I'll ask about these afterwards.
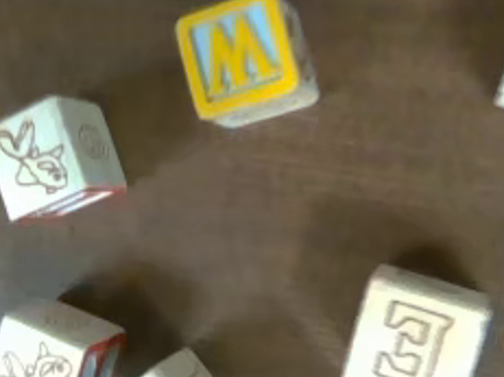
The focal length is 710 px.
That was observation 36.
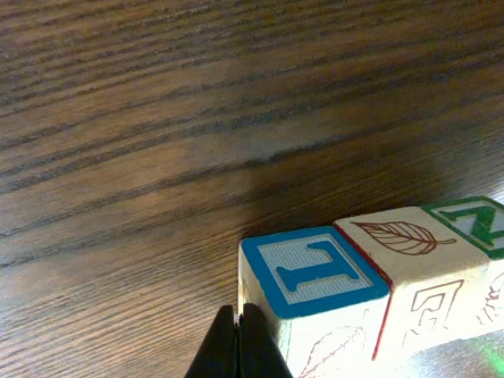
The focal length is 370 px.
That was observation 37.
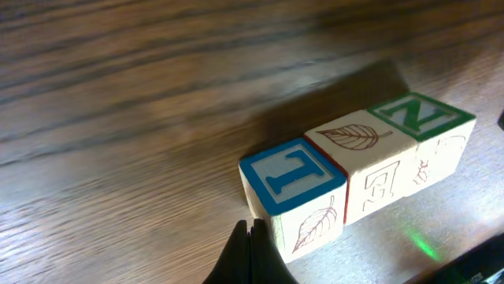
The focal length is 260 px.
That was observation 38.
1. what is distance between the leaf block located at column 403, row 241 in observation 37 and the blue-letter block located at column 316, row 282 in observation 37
I'd say 1.2 in.
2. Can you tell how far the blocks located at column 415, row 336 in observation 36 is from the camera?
It's roughly 7.3 in from the lens.
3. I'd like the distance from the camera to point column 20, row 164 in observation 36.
It's roughly 8.5 in from the lens.
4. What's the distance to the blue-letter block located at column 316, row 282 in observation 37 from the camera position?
Roughly 3.6 in.
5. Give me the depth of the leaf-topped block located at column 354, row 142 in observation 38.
Looks like 3.9 in.
